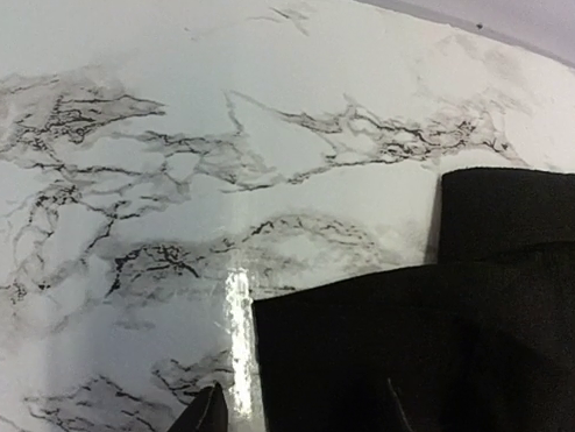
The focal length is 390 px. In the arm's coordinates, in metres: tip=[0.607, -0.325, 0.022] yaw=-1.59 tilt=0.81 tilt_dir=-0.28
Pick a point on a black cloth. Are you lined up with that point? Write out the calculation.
Black cloth: at (510, 359)
Spot straight below the gripper: (299, 402)
Offset right in the image ≈ 0.062 m
Offset up in the image ≈ 0.007 m
Image right, in the arm's axes = (cos(yaw), sin(yaw)) = (cos(-1.59), sin(-1.59)) = (-0.019, -1.000)
Image up, in the arm's axes = (-sin(yaw), cos(yaw)) = (1.000, -0.019)
Move = offset right × image right + offset up × image up = 0.062 × (-0.019, -1.000) + 0.007 × (1.000, -0.019) = (0.006, -0.062) m
Target = tip + move = (0.607, -0.325) + (0.006, -0.062) = (0.613, -0.387) m
Length of the move = √(0.006² + (-0.062)²) = 0.062 m
Lined up (within 0.02 m)? 0.062 ≥ 0.02, so no
